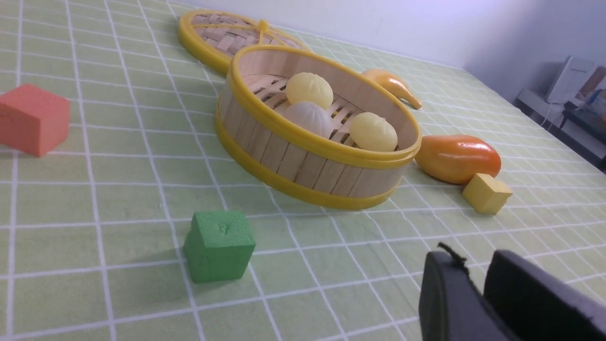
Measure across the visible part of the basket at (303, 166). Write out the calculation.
True size ~ 19.5 cm
Edge pixels: (224, 86), (403, 172)
Size in pixels = sqrt((403 - 224)**2 + (172 - 86)**2) = 199 px
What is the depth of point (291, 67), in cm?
53.9
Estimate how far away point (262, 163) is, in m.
0.392
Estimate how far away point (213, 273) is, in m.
0.281
